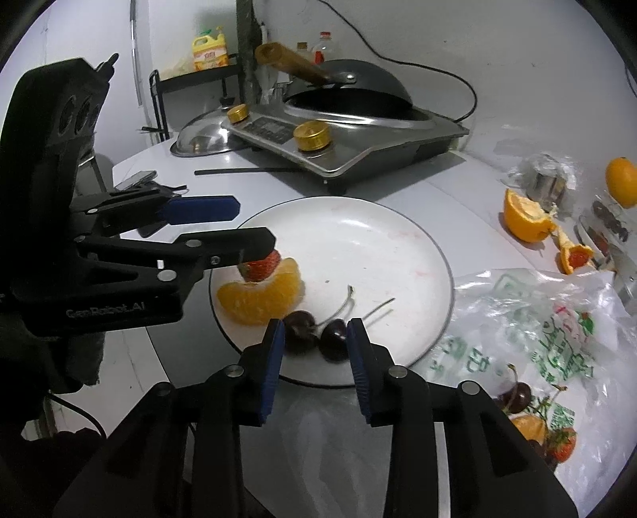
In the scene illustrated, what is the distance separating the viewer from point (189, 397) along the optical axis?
0.211 ft

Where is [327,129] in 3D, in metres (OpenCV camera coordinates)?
(0.014, -0.141, 0.238)

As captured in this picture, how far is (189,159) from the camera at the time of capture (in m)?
0.444

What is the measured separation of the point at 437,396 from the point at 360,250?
0.554ft

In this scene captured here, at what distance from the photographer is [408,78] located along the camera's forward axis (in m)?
0.486

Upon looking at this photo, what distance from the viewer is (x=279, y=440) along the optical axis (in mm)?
120

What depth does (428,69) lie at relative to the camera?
43.0 cm

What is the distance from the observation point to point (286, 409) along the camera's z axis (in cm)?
13.5

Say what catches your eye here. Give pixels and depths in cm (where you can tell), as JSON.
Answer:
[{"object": "white plate", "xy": [398, 238], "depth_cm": 22.1}, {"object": "crumpled plastic bag", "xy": [557, 318]}]

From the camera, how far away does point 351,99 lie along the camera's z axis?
36.3 centimetres

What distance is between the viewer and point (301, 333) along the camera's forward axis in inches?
5.72

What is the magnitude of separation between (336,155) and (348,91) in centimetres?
23.3

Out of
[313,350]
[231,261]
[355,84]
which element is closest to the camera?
[231,261]

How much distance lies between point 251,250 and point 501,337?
211 mm

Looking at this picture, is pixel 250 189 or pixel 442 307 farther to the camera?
pixel 250 189

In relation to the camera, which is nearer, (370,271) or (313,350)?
(313,350)

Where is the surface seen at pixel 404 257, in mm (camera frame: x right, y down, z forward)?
(81, -3, 213)

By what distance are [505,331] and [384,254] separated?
0.138 metres
